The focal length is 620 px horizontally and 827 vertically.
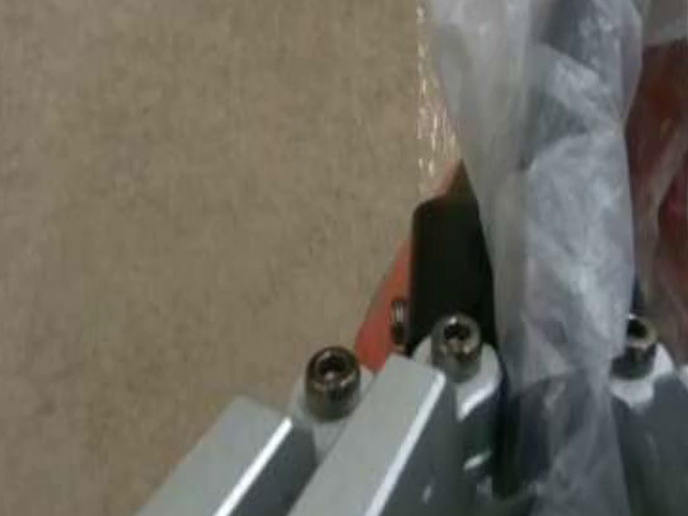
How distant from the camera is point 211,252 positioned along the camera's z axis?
475mm

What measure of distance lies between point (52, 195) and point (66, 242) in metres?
0.030

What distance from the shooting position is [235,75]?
51.8 centimetres

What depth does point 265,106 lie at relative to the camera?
514 mm

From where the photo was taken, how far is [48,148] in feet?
1.589

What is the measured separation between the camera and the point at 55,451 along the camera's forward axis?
429mm

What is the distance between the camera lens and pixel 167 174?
489mm

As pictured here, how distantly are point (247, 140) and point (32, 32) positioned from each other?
0.172 metres

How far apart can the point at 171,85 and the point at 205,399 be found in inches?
7.44

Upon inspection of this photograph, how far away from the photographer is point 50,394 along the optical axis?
0.438m

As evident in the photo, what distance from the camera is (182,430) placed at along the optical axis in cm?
44.0

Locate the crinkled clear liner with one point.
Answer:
[548,115]

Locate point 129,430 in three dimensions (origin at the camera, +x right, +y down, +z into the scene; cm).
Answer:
(-13.5, 8.2, 43.7)

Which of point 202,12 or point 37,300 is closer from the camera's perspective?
point 37,300

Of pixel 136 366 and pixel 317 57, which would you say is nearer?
pixel 136 366

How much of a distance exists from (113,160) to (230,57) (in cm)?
10.8

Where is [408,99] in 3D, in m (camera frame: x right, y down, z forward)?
(0.057, -0.104, 0.534)

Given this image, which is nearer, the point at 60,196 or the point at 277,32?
the point at 60,196
